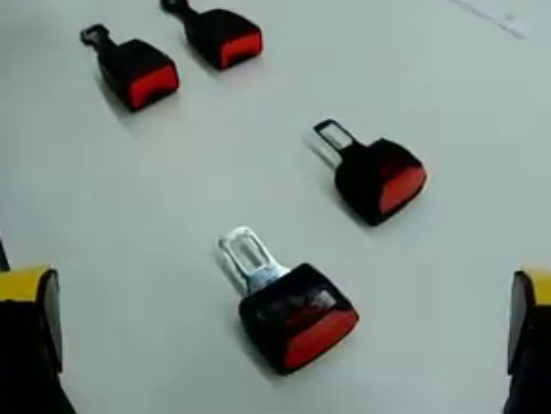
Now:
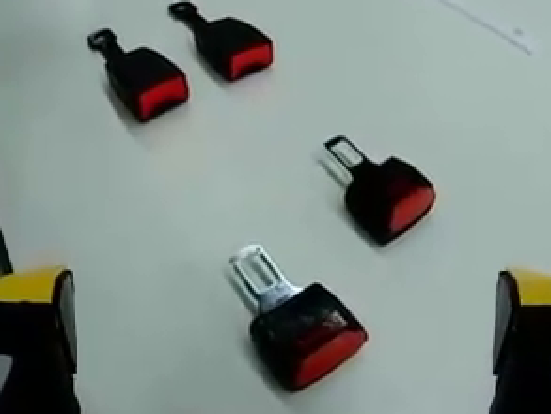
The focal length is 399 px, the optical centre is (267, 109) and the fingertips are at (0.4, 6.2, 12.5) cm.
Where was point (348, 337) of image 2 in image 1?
[338, 317]
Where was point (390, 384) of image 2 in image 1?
[383, 365]
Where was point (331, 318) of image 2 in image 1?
[320, 298]
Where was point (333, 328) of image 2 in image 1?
[322, 307]
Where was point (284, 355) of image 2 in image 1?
[274, 337]
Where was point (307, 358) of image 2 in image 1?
[297, 340]
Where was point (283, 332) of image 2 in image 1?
[272, 313]
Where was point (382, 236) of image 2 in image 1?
[372, 216]
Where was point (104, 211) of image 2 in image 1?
[95, 199]
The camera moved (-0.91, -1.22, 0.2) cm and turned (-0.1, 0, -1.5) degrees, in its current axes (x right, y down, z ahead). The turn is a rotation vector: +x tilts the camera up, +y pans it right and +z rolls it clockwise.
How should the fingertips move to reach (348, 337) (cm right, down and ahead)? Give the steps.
Same point in image 1: (338, 317)
Lens distortion: too large to triangulate
Depth ~ 18.4 cm
Right of the camera ~ 4.3 cm
Down from the camera ~ 12.2 cm
Offset = (right, down, depth) - fingertips = (4.3, 12.2, 18.4) - (0.4, 6.2, 12.5) = (3.9, 6.0, 5.9) cm
Would closing now pinch that exact spot? no
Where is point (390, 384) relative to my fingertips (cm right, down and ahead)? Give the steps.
Same point in image 1: (383, 365)
Lens distortion: too large to triangulate
Depth ~ 18.0 cm
Right of the camera ~ 7.0 cm
Down from the camera ~ 15.8 cm
Offset = (right, down, depth) - fingertips = (7.0, 15.8, 18.0) - (0.4, 6.2, 12.5) = (6.6, 9.6, 5.5) cm
Would closing now pinch that exact spot? no
